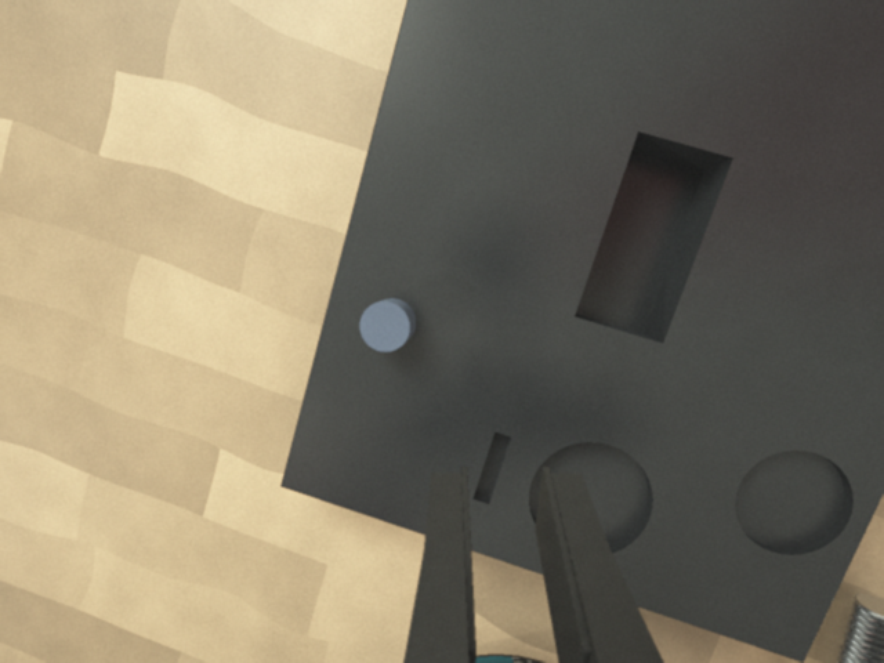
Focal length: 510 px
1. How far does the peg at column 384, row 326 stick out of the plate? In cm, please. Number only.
1.0
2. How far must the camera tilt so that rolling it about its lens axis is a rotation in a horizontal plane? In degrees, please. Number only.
10
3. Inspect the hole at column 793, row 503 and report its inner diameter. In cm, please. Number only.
2.9
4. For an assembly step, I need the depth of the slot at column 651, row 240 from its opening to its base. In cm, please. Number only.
1.7
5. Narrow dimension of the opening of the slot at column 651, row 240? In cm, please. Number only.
2.3
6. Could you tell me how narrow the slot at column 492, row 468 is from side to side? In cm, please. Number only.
0.5
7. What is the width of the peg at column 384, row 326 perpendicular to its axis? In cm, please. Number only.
1.3
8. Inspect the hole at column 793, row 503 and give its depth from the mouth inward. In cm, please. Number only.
0.3
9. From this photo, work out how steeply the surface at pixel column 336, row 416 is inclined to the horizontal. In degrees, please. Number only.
0
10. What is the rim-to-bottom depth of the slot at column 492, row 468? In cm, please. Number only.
0.4
